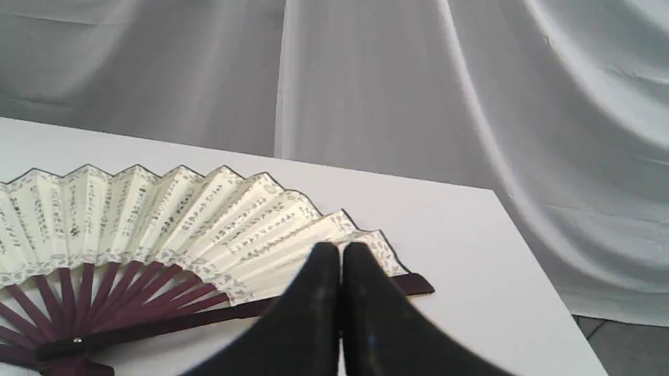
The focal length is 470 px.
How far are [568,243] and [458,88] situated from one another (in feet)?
2.101

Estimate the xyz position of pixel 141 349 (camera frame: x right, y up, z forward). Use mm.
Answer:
(-144, -137, 351)

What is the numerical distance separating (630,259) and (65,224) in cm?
164.9

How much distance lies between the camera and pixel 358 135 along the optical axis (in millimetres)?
1403

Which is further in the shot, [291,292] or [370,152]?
[370,152]

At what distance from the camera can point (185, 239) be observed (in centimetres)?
45.5

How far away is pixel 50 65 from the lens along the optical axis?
139.1cm

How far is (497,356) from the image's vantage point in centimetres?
39.8

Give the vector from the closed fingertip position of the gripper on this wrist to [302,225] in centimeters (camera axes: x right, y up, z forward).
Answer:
(-4.0, -4.1, 40.0)

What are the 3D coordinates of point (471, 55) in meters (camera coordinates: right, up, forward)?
(0.371, 0.299, 1.341)

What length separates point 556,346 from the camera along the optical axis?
420 millimetres

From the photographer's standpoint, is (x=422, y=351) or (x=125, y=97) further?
(x=125, y=97)

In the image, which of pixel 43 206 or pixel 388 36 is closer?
pixel 43 206

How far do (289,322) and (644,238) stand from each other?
5.802ft

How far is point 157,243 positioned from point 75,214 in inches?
4.05

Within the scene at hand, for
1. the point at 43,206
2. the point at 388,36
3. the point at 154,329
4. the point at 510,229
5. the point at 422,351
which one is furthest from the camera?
the point at 388,36

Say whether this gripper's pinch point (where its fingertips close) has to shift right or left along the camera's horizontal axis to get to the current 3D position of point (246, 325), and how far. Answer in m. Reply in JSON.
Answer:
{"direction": "left", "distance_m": 0.075}

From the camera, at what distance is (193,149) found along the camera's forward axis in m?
0.682

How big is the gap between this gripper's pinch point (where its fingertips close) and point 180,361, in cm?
27.9

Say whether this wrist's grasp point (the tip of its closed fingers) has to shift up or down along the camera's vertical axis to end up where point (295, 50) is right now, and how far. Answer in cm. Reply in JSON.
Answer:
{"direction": "up", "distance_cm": 33.7}

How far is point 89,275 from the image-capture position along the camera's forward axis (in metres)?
0.398

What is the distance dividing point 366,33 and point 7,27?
1016 millimetres

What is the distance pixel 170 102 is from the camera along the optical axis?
141.5cm

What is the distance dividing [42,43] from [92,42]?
0.147 meters

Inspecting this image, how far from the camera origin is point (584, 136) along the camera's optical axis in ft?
4.643

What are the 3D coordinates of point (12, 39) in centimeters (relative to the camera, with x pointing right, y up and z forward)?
(-93.2, 34.8, 136.6)

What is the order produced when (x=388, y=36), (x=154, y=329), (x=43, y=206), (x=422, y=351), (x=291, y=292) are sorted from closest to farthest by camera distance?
(x=422, y=351) → (x=291, y=292) → (x=154, y=329) → (x=43, y=206) → (x=388, y=36)
